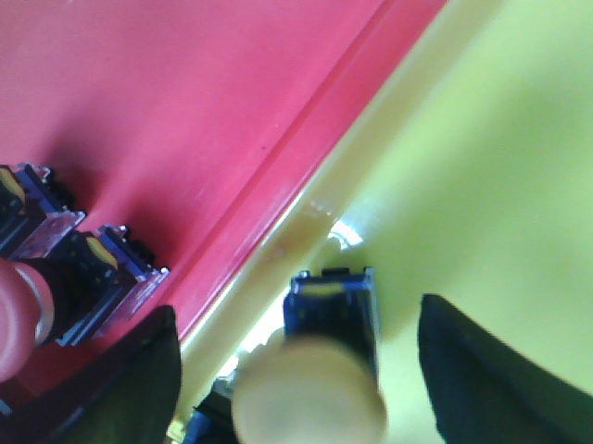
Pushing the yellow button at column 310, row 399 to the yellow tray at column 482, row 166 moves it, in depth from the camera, farther
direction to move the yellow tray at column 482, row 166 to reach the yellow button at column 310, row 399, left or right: left
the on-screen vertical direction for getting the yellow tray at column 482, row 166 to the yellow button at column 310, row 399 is down
